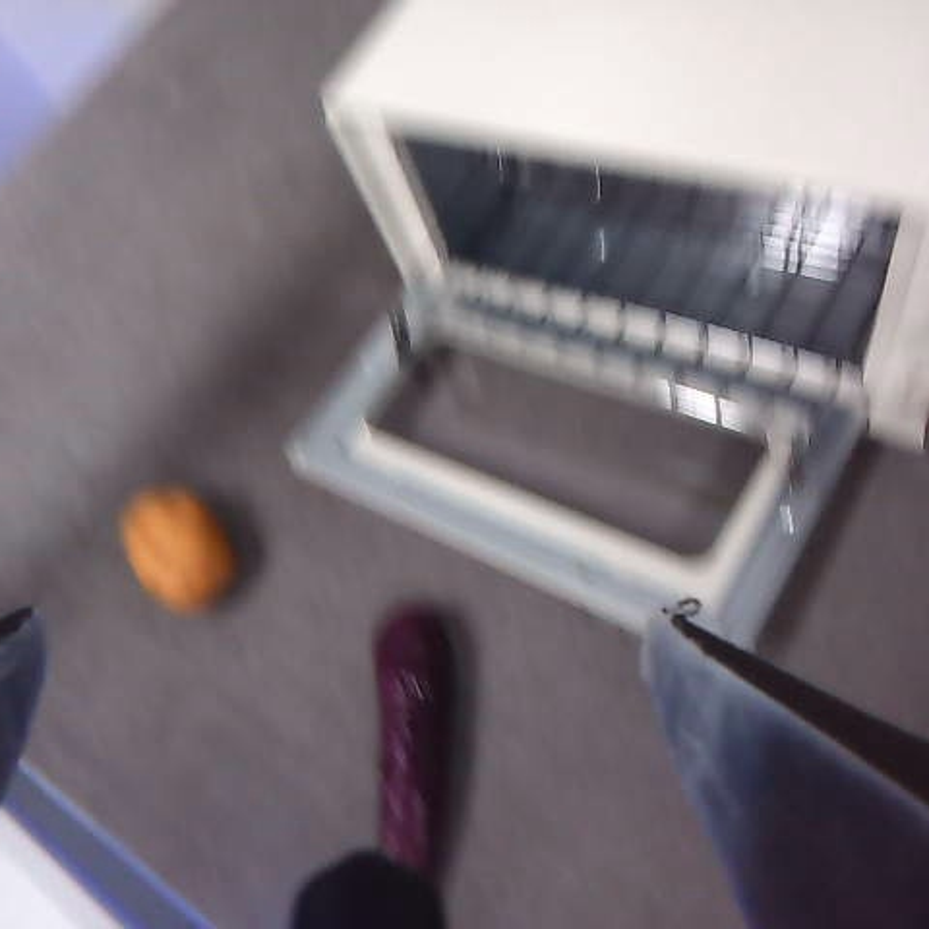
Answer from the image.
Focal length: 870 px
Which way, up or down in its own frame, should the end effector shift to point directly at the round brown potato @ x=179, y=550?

Down

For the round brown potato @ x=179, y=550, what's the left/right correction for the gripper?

Left by 11cm

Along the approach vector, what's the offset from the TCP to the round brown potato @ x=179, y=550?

About 37cm

